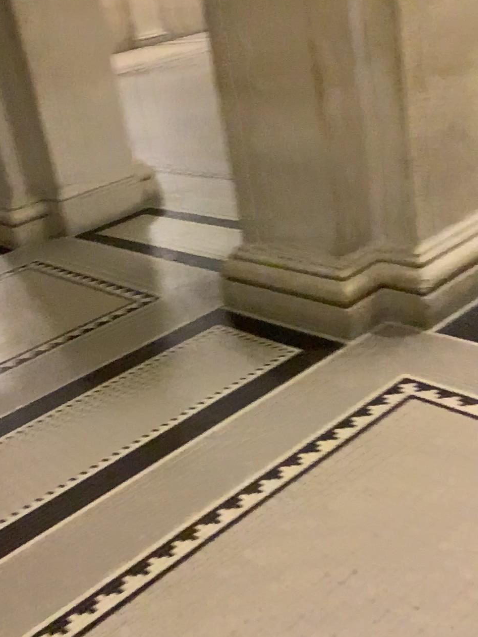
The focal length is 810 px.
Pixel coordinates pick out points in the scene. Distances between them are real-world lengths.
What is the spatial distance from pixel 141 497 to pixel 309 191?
132 cm

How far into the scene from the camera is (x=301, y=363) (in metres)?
2.94

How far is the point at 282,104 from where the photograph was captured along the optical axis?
9.86 ft

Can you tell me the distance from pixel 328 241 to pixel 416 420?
2.93ft

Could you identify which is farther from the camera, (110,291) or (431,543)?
(110,291)

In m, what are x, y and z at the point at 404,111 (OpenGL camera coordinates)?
(0.60, 0.75, -2.95)

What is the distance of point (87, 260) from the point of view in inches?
174

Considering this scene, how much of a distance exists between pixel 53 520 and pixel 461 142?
1907mm

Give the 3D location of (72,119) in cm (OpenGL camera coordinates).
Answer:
(-102, 121, -489)

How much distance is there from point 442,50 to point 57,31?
266 centimetres

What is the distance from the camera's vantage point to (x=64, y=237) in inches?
193

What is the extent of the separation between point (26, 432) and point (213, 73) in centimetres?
146

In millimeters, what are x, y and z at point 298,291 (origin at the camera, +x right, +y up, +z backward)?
(225, 105, -3119)

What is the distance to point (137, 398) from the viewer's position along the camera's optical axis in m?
2.90

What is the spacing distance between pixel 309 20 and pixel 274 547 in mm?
1750

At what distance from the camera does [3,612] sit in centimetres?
198

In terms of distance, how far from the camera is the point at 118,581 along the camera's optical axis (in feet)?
6.66

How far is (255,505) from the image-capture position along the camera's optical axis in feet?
7.30

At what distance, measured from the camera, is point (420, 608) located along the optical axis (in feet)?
5.91
